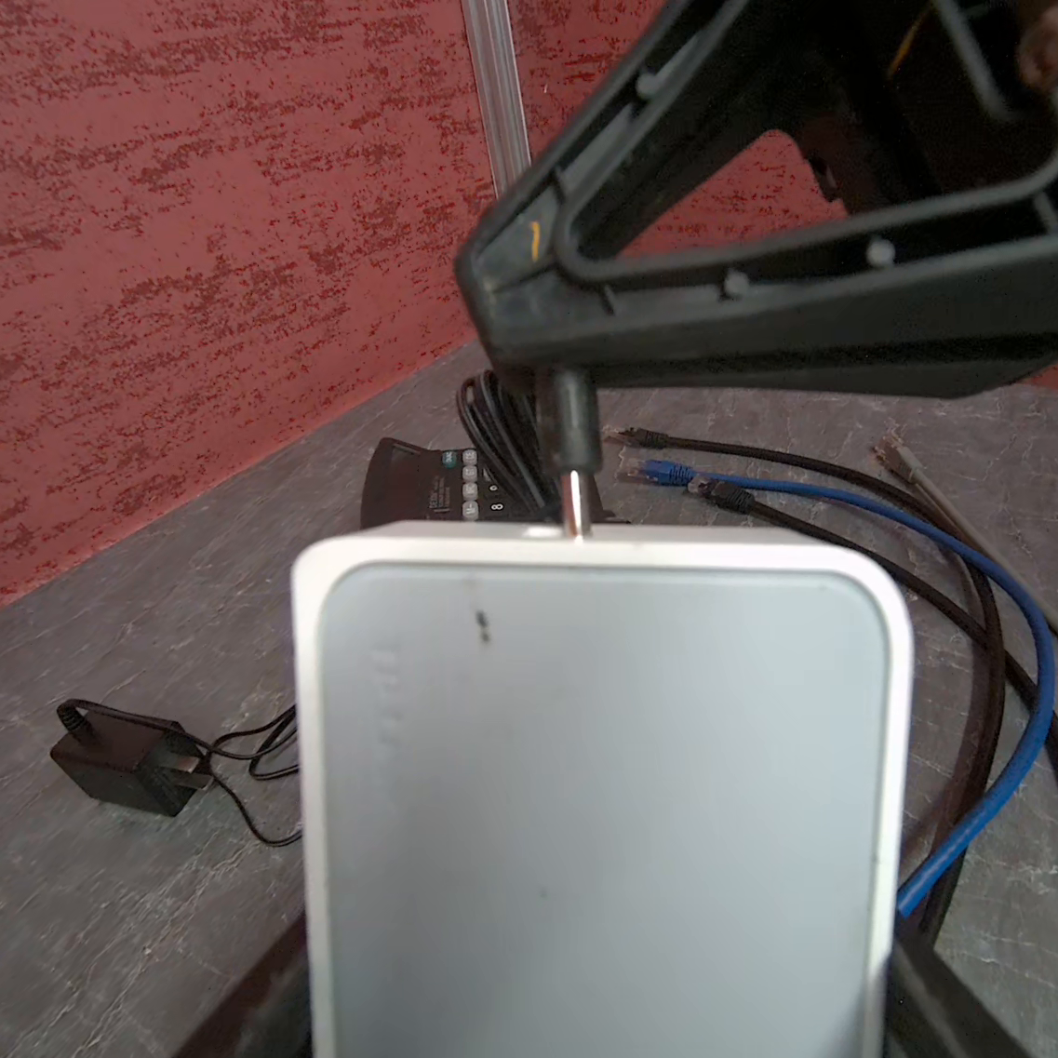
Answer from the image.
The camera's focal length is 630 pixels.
How broad is the black plug at column 133, row 761? (in mm) 39 mm
From this vantage point, how far off is the black plug at column 133, row 761? (in mm) 264 mm
